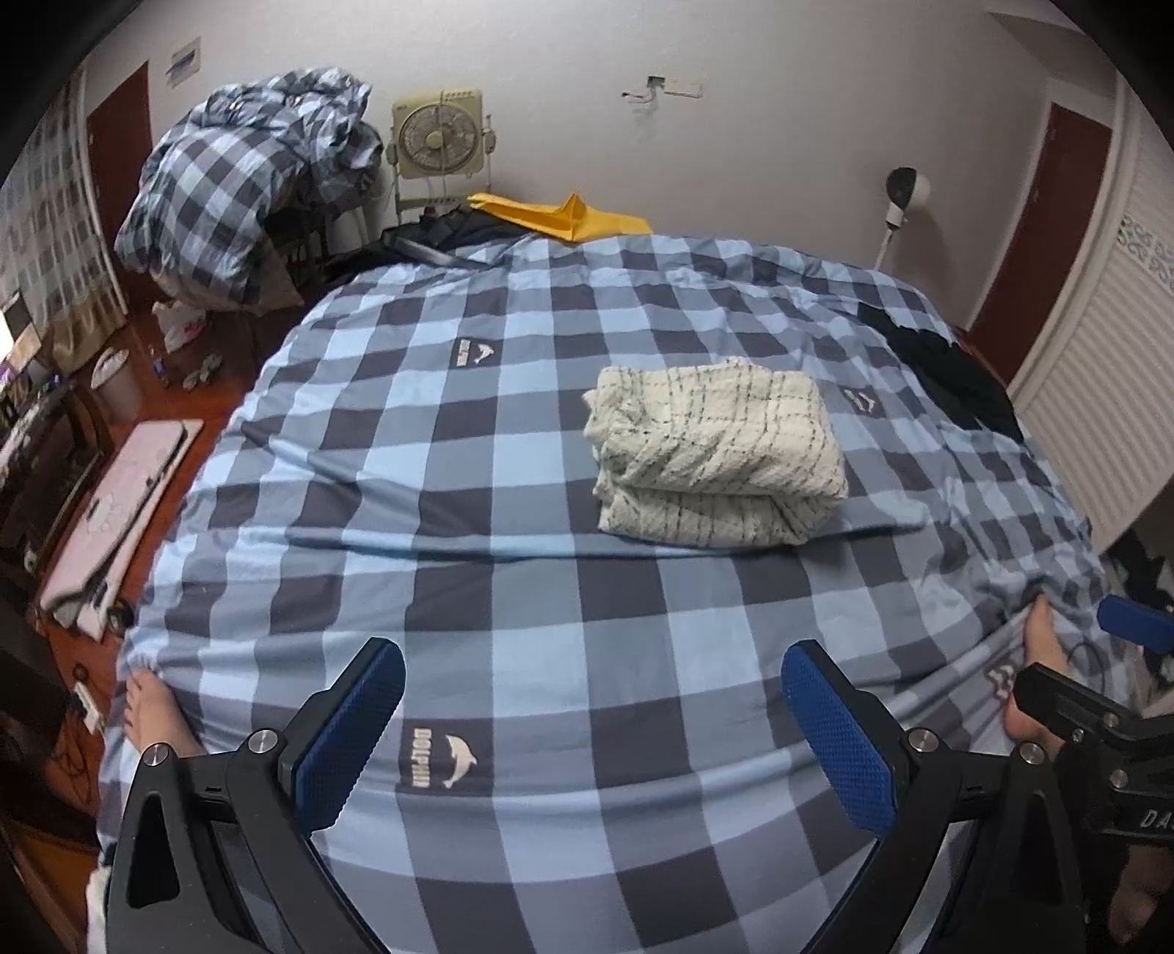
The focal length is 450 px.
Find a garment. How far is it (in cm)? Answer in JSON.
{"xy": [715, 455], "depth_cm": 35.8}
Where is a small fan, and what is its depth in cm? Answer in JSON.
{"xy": [446, 133], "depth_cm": 126.3}
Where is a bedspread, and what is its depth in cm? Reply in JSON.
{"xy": [593, 770], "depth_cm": 32.1}
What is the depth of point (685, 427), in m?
0.372
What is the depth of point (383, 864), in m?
0.254
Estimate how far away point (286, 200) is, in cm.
89.3
